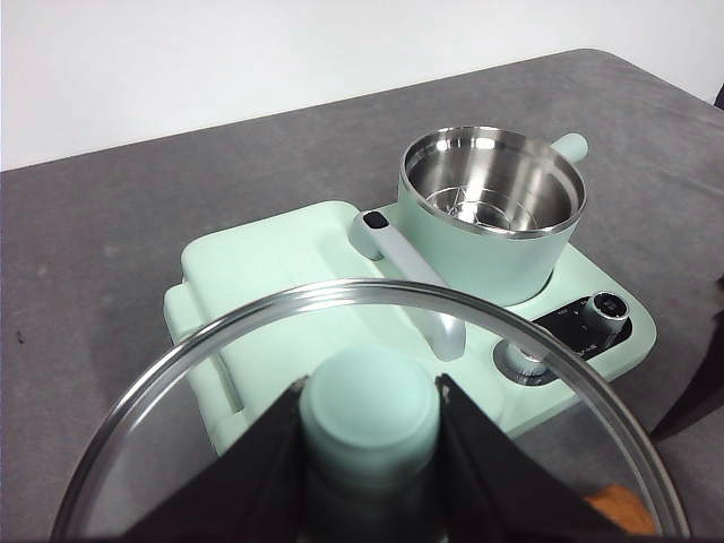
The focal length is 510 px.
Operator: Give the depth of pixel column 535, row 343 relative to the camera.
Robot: 17.2 centimeters
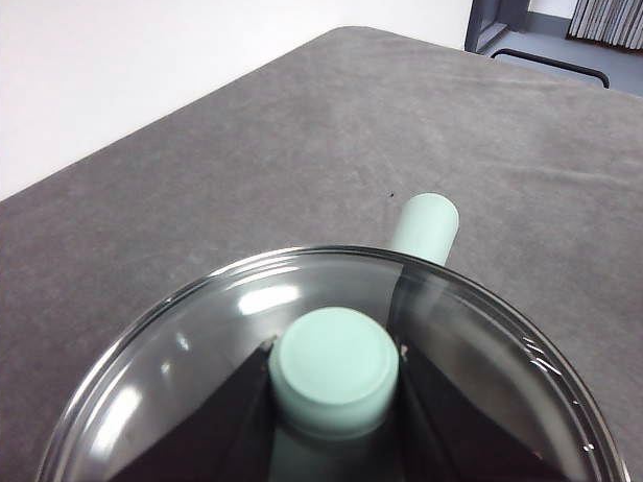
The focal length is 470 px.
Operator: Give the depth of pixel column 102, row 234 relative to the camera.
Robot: 40.9 centimeters
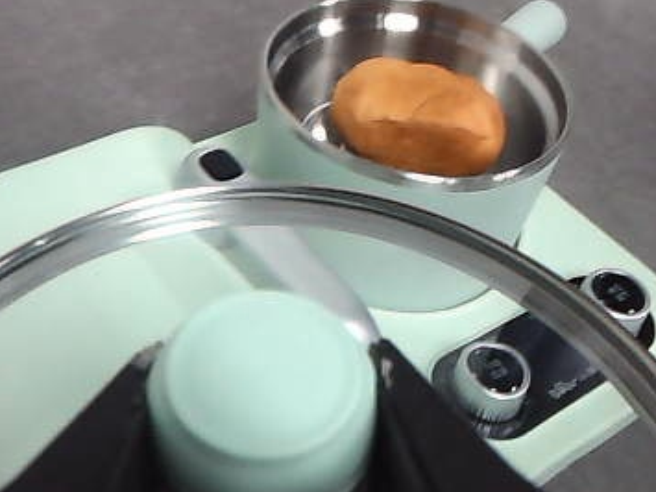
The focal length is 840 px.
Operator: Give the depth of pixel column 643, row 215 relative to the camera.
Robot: 59.4 centimeters
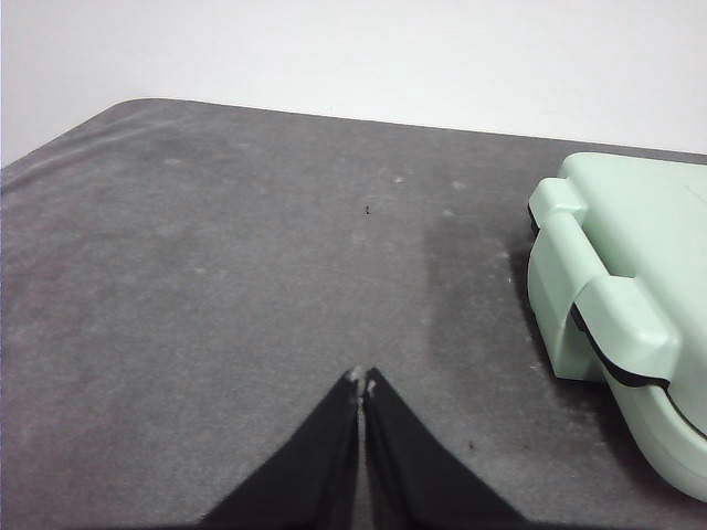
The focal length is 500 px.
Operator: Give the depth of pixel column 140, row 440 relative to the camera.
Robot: 23.8 centimeters
